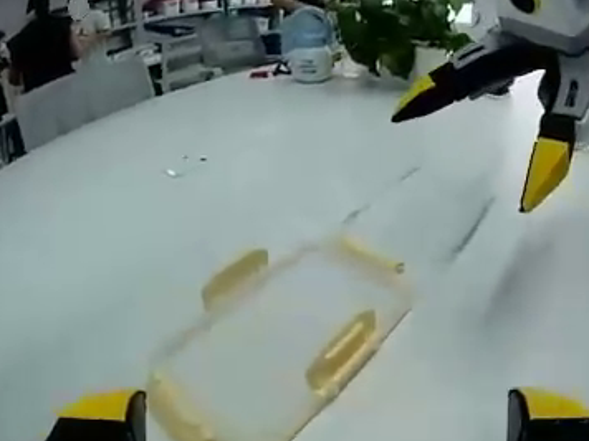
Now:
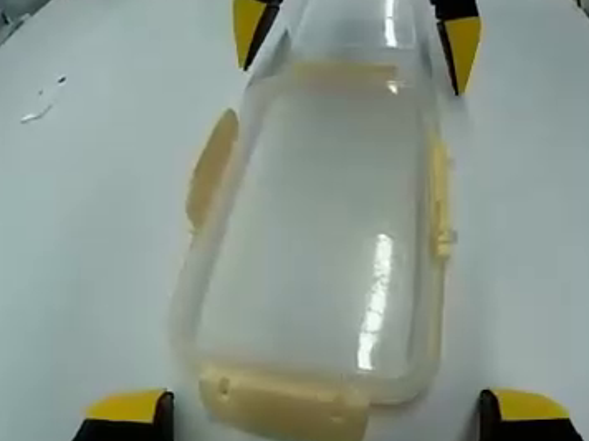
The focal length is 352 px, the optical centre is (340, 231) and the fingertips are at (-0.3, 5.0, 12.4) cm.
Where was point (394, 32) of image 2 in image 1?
[427, 243]
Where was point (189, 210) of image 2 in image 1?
[203, 296]
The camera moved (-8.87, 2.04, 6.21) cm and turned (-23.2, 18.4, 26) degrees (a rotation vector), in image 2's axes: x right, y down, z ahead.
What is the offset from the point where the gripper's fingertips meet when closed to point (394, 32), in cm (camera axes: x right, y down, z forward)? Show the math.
In image 1: (427, 243)
Lens distortion: significant, but it mostly cancels in the depth
Without the rotation = (427, 243) rotated by (23.2, -18.4, -26) degrees = (279, 83)
Parallax in x = 279 - 394 = -115 px
Pixels from centre = 279 - 340 = -61 px
Depth = (focal length · move right - pixels from centre · move ahead) / parallax = (352 · (-8.87) - (-61) · 6.21) / (-115) = (-3122.24 - (-378.81)) / (-115) = -2743.43 / (-115) = 23.9 cm
Right of the camera ≈ 4.2 cm
Down from the camera ≈ -15.5 cm
From the fingertips = (right, down, depth) - fingertips = (4.2, -15.5, 23.9) - (-0.3, 5.0, 12.4) = (4.5, -20.5, 11.5) cm
Would closing now pinch that exact spot? no
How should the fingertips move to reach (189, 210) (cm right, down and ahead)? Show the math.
In image 1: (203, 296)
Lens distortion: small
Without the rotation = (203, 296) rotated by (23.2, -18.4, -26) degrees = (78, 245)
Parallax in x = 78 - 189 = -111 px
Pixels from centre = 78 - 340 = -262 px
Depth = (focal length · move right - pixels from centre · move ahead) / parallax = (352 · (-8.87) - (-262) · 6.21) / (-111) = (-3122.24 - (-1627.02)) / (-111) = -1495.22 / (-111) = 13.5 cm
Right of the camera ≈ -6.1 cm
Down from the camera ≈ -0.8 cm
From the fingertips = (right, down, depth) - fingertips = (-6.1, -0.8, 13.5) - (-0.3, 5.0, 12.4) = (-5.8, -5.8, 1.1) cm
Would closing now pinch that exact spot? no
